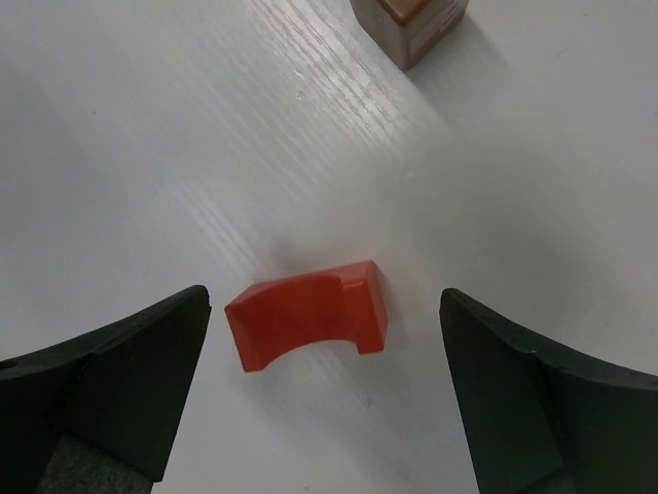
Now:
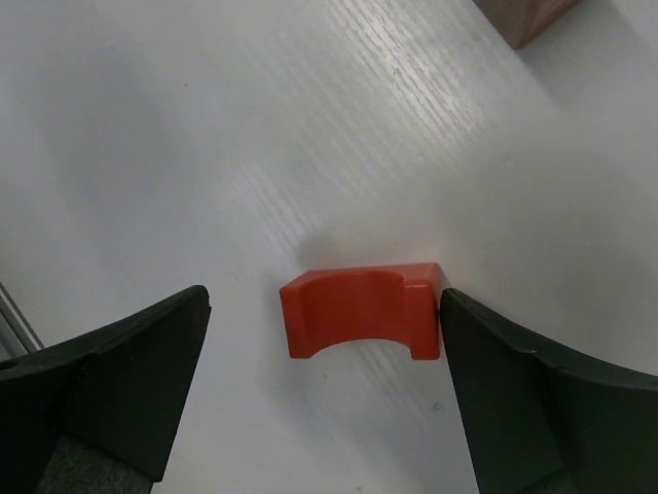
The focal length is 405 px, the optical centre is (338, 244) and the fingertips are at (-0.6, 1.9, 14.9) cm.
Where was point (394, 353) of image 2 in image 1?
[341, 351]
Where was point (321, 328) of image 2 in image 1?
[270, 339]
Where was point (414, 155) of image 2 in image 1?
[328, 170]
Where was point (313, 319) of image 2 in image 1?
[259, 331]
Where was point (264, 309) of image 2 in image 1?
[214, 327]
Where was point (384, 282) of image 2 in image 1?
[323, 286]
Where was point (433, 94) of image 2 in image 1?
[335, 113]
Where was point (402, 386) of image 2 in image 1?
[350, 381]
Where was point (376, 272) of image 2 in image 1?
[316, 277]
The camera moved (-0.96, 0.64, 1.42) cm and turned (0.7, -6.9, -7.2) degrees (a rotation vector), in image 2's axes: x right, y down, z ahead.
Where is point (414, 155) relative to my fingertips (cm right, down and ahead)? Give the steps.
Match in image 1: (328, 170)
Lens distortion: small
Corrected for the turn = (328, 170) rotated by (-0.7, 6.9, 7.2) degrees = (386, 177)
Disparity in x = 386 - 414 = -28 px
Pixels from centre = 386 - 338 = 48 px
Depth = (focal length * move right - pixels from centre * move ahead) / disparity = (405 * (-0.96) - 48 * 1.42) / (-28) = (-388.8 - 68.16) / (-28) = -456.96 / (-28) = 16.3 cm
Right of the camera = (x - centre x) * depth / focal length = (414 - 338) * 16.3 / 405 = 3.1 cm
Down from the camera = (y - centre y) * depth / focal length = (155 - 244) * 16.3 / 405 = -3.6 cm
Offset = (right, down, depth) - fingertips = (3.1, -3.6, 16.3) - (-0.6, 1.9, 14.9) = (3.7, -5.5, 1.4) cm
Would closing now pinch that exact spot? no
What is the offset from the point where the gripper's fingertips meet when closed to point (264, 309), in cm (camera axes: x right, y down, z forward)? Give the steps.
Match in image 1: (214, 327)
Lens distortion: small
Corrected for the turn = (214, 327) rotated by (-0.7, 6.9, 7.2) degrees = (256, 317)
Disparity in x = 256 - 264 = -8 px, too small to triangulate
Estimated depth ≈ 19.4 cm
Right of the camera = (x - centre x) * depth / focal length = (264 - 338) * 19.4 / 405 = -3.5 cm
Down from the camera = (y - centre y) * depth / focal length = (309 - 244) * 19.4 / 405 = 3.1 cm
Offset = (right, down, depth) - fingertips = (-3.5, 3.1, 19.4) - (-0.6, 1.9, 14.9) = (-2.9, 1.2, 4.5) cm
Would closing now pinch that exact spot? no
